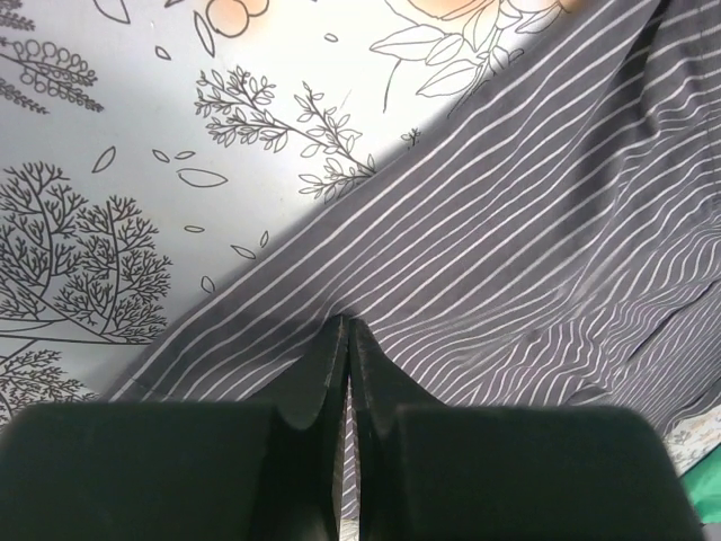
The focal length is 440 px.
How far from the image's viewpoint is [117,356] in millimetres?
126

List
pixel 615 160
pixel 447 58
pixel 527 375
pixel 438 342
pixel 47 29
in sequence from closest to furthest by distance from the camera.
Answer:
pixel 47 29 → pixel 447 58 → pixel 615 160 → pixel 438 342 → pixel 527 375

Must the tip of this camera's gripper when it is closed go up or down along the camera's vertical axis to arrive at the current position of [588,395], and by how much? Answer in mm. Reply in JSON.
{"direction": "down", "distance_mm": 48}

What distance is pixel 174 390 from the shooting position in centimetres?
13.9

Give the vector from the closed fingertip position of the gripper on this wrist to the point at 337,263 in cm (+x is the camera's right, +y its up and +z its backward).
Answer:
(-0.3, 2.1, 1.9)

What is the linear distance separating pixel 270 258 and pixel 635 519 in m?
0.106

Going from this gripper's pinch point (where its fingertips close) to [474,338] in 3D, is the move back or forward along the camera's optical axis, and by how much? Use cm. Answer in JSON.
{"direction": "forward", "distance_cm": 2.7}

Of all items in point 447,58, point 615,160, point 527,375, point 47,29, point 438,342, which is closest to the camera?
point 47,29

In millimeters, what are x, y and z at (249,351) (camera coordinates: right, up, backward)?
(-32, -24, -140)

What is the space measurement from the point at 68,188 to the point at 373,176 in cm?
7.4

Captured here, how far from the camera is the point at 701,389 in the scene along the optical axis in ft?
1.021

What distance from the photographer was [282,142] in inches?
4.27

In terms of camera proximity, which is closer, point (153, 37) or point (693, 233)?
point (153, 37)

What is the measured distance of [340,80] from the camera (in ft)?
0.344

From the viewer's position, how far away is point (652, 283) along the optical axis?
0.643ft

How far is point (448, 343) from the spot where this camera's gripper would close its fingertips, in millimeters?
47

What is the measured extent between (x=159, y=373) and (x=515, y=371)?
149mm

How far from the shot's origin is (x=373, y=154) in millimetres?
119

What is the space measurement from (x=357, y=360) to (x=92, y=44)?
0.282 ft

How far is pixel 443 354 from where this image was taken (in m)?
0.176

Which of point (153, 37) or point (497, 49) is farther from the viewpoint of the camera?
point (497, 49)

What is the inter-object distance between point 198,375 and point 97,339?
0.032 metres

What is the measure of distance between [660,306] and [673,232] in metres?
0.049

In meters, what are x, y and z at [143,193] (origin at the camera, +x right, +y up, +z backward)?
(-0.049, 0.019, -0.103)

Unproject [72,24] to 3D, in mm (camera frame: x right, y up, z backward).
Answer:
(-52, 47, -82)

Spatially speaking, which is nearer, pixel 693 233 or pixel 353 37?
pixel 353 37

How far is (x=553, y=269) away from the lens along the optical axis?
6.49 inches
